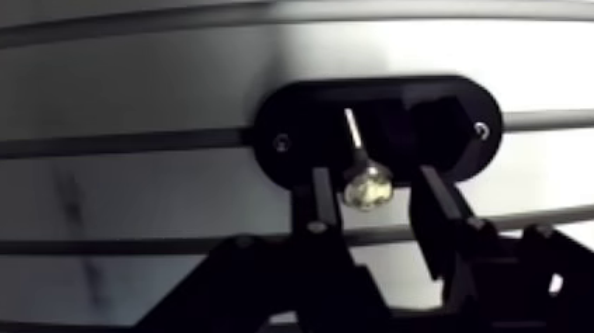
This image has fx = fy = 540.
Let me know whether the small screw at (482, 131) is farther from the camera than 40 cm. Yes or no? No
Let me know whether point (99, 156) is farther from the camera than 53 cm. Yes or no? No
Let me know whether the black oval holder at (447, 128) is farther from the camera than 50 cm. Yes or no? No
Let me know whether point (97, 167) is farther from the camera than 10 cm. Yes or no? Yes
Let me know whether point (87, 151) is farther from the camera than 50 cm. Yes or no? No
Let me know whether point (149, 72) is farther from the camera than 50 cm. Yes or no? No
